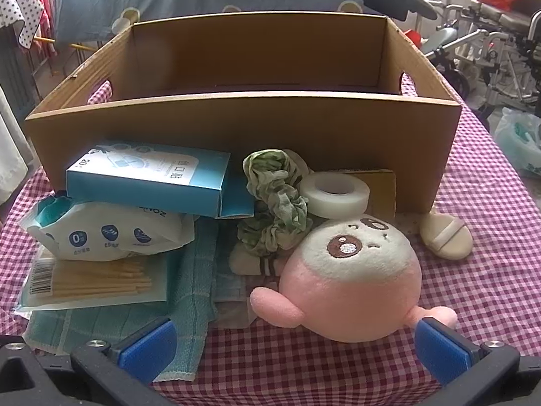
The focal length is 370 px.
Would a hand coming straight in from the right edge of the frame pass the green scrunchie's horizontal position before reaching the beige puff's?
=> No
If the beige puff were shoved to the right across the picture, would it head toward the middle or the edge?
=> The edge
